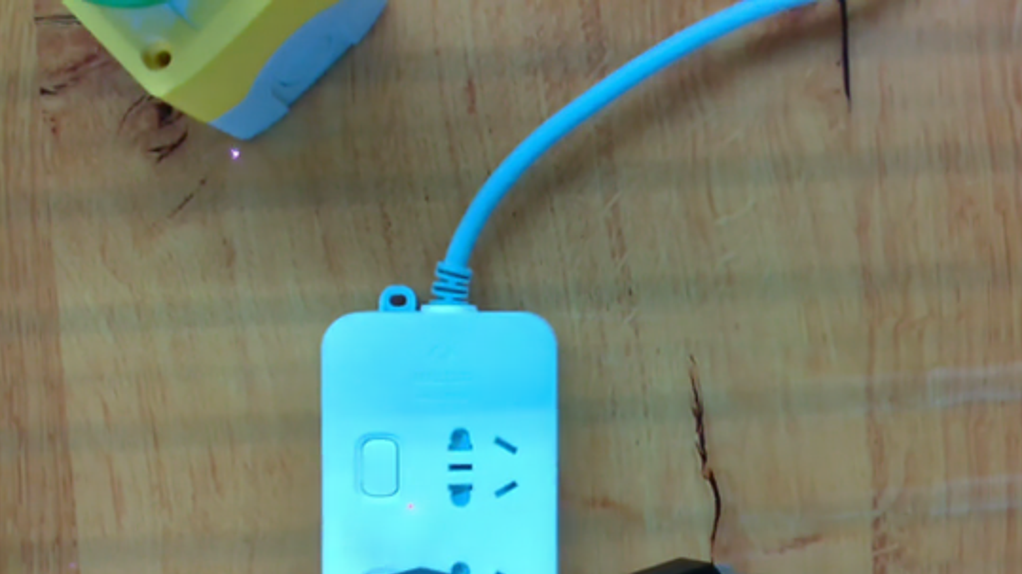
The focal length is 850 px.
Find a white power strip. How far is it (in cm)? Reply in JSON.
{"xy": [440, 425], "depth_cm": 26.7}
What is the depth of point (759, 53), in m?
0.293
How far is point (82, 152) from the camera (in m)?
0.292
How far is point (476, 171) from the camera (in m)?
0.294
